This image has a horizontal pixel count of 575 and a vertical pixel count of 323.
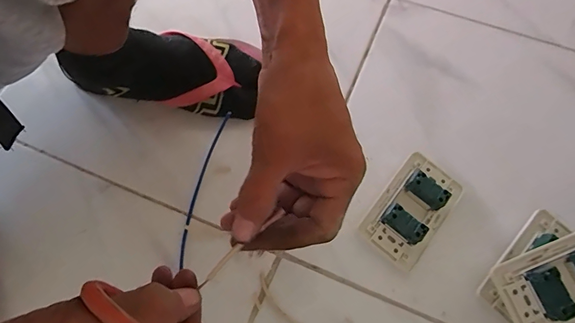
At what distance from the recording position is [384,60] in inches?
20.05

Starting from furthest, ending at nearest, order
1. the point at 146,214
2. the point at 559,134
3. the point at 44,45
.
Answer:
1. the point at 559,134
2. the point at 146,214
3. the point at 44,45

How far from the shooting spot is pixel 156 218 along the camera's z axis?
41.0 cm

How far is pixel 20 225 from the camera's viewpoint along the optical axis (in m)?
0.411

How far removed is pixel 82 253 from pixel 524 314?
42.3 centimetres

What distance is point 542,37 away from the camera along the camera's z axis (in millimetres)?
516

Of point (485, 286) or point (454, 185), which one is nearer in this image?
point (485, 286)

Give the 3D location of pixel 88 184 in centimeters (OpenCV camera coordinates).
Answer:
(-22.0, 2.5, 42.7)

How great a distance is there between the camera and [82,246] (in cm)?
40.1

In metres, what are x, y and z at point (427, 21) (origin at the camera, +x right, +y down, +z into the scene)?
(0.195, -0.195, 0.537)

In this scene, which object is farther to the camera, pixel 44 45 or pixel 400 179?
pixel 400 179

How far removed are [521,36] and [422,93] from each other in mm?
173

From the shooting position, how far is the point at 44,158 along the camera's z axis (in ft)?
1.444

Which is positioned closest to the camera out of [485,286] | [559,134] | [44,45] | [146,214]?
[44,45]

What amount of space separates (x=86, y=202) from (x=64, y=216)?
2.6cm

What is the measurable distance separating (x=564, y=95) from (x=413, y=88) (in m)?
0.185

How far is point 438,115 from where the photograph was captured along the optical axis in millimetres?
467

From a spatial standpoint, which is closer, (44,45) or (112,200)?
(44,45)

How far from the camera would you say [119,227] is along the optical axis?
40.8 cm

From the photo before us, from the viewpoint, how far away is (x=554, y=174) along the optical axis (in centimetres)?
43.5

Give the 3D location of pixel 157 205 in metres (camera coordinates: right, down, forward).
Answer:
(-0.140, 0.048, 0.416)

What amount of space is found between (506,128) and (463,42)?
0.137m

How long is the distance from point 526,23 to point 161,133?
50.2 centimetres
